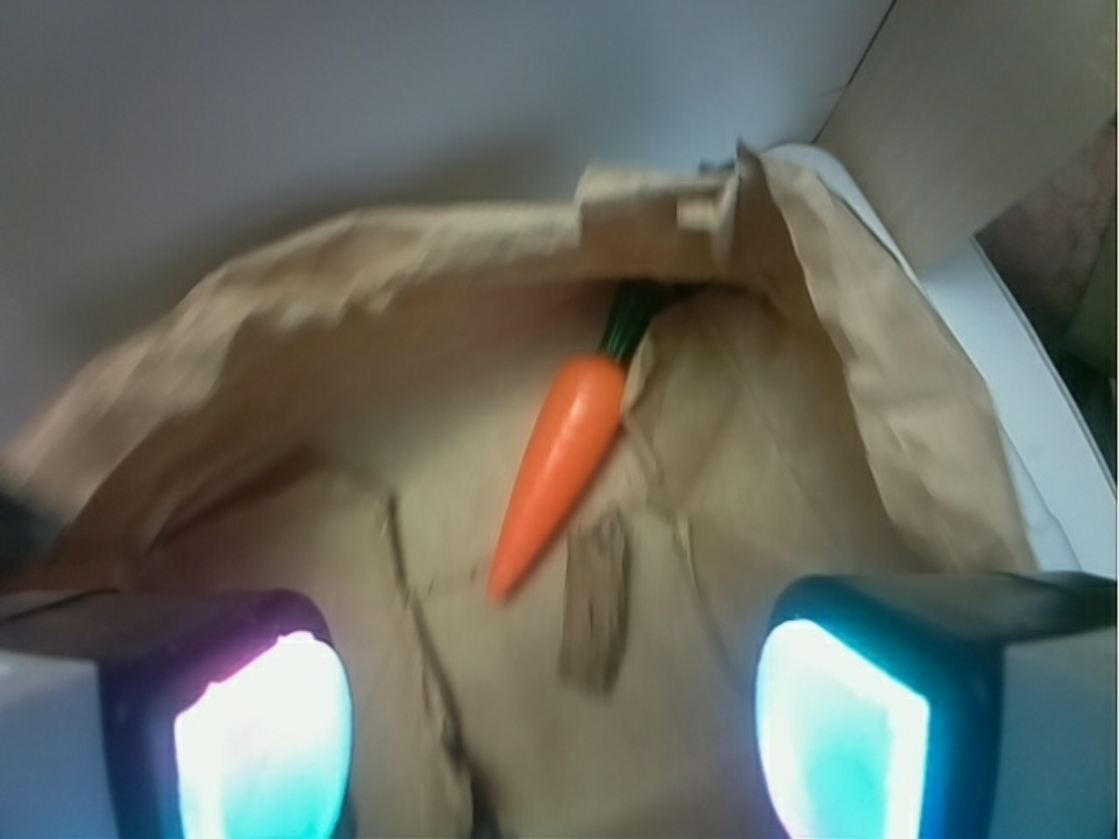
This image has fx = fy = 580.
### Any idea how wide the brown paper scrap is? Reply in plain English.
Roughly 2.3 cm.

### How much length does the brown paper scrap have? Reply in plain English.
I'd say 6.3 cm.

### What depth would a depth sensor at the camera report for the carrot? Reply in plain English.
About 21.0 cm.

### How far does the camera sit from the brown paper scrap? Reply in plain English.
20.7 cm or so.

